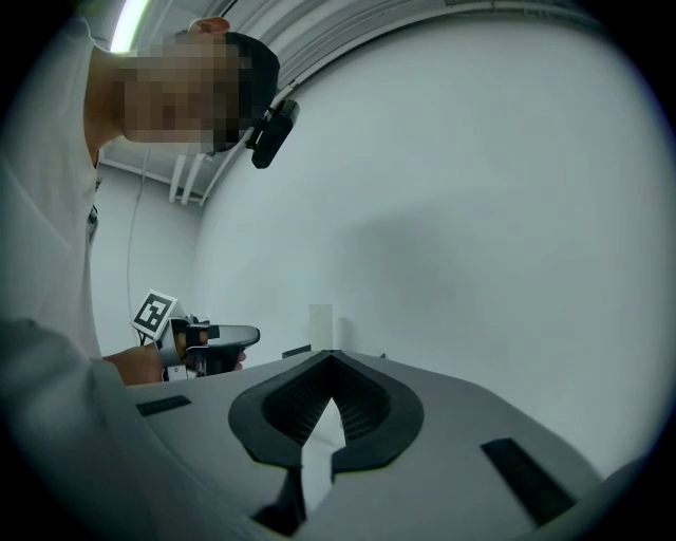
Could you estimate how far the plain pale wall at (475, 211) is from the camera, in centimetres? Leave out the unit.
20.0
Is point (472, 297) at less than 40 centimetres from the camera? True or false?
true
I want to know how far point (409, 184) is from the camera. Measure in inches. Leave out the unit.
10.6
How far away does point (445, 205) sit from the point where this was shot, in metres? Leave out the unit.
0.230
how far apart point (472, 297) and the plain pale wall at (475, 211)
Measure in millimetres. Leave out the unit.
136
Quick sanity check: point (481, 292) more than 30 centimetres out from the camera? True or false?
false
